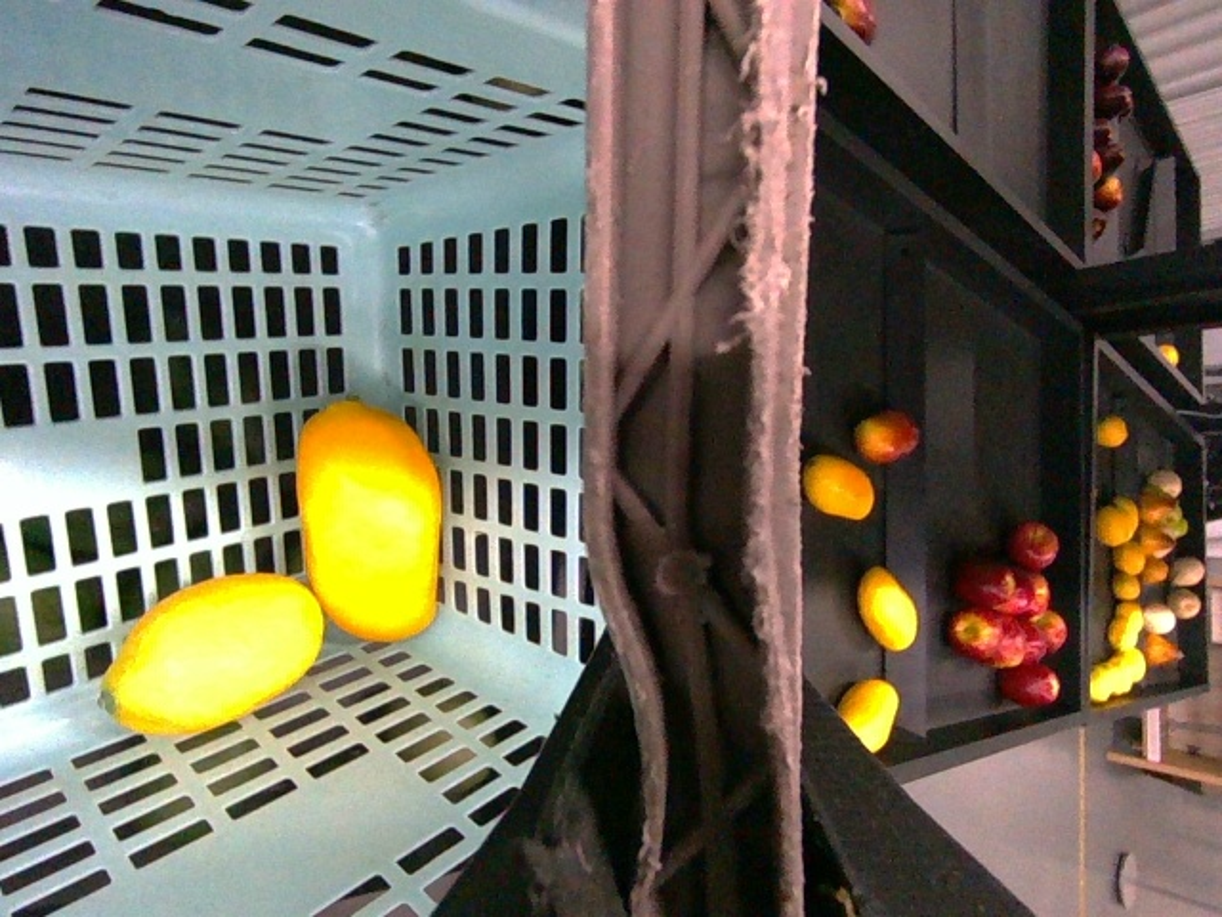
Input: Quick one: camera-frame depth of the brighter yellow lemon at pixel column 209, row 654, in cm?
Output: 27.5 cm.
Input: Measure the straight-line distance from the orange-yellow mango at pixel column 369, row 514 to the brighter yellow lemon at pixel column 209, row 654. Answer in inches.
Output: 3.0 in.
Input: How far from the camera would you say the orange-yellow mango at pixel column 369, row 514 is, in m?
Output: 0.304 m.
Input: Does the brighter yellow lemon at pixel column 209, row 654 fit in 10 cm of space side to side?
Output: Yes.
